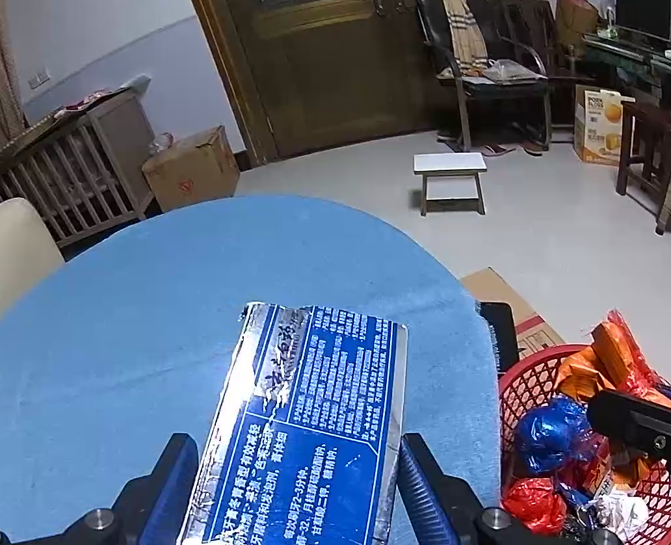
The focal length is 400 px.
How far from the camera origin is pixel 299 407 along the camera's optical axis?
10.7cm

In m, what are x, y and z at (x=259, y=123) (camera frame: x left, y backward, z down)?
(0.461, -2.435, -0.980)

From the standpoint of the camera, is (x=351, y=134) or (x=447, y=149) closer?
(x=447, y=149)

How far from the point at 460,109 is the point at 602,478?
6.329ft

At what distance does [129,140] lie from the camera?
1950 millimetres

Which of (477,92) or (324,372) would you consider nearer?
(324,372)

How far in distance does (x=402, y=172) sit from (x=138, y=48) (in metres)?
1.764

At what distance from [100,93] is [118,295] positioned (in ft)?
6.394

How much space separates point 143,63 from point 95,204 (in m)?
0.971

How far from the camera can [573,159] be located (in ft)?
6.411

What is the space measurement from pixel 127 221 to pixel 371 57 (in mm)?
1771

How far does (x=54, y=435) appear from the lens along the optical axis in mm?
331

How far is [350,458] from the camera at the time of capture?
3.96 inches

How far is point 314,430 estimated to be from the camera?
104 mm

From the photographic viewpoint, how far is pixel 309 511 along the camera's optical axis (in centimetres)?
8.8

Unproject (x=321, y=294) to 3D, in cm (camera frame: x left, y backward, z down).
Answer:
(1.5, -42.5, 2.3)

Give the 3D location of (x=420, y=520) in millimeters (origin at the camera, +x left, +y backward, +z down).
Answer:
(-23, -84, 61)

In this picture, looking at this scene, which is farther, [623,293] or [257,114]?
[257,114]

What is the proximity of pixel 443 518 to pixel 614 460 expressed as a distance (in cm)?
10.8

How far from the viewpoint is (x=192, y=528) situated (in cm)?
7.8

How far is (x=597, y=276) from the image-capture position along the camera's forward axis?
1193 mm

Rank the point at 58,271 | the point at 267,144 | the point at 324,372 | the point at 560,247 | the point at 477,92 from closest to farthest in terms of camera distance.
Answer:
the point at 324,372 → the point at 58,271 → the point at 560,247 → the point at 477,92 → the point at 267,144

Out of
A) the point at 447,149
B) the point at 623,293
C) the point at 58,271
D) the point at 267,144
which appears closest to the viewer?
the point at 58,271
